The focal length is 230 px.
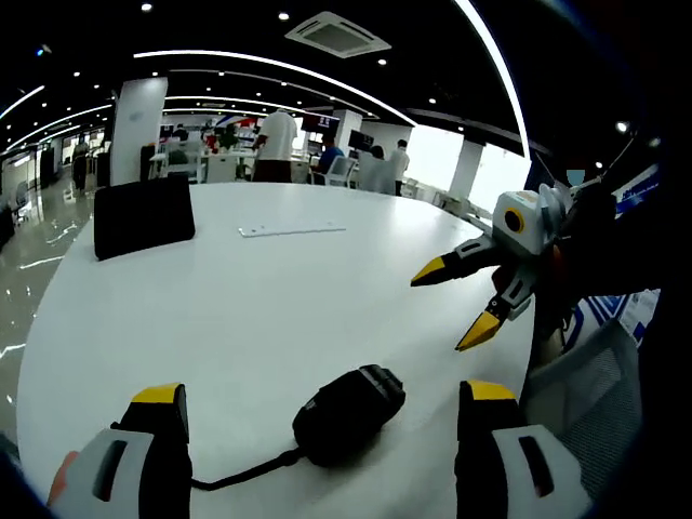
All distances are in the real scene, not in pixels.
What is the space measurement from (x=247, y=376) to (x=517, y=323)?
0.592 metres

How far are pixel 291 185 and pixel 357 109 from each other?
578.8cm

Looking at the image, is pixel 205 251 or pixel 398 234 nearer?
pixel 205 251

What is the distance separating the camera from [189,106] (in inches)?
157.11

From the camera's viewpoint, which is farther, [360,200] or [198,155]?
[198,155]

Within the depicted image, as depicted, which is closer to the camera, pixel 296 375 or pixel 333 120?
pixel 296 375

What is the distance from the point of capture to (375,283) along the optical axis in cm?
43.0

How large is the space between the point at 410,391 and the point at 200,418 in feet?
0.745

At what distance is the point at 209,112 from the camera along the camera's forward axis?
448.1 centimetres

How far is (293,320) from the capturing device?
0.979ft

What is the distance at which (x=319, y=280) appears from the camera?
15.59 inches

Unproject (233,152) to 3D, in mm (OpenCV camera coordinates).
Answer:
(-1401, -1672, 2641)

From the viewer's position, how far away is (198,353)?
0.694ft

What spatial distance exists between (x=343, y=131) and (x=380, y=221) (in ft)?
18.914

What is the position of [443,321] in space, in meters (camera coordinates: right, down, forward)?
(0.196, 0.086, 0.375)

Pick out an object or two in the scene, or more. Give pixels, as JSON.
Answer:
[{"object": "thin strap", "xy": [243, 473]}]

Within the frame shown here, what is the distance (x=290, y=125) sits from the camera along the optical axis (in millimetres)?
2294

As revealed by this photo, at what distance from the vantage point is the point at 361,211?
901 mm
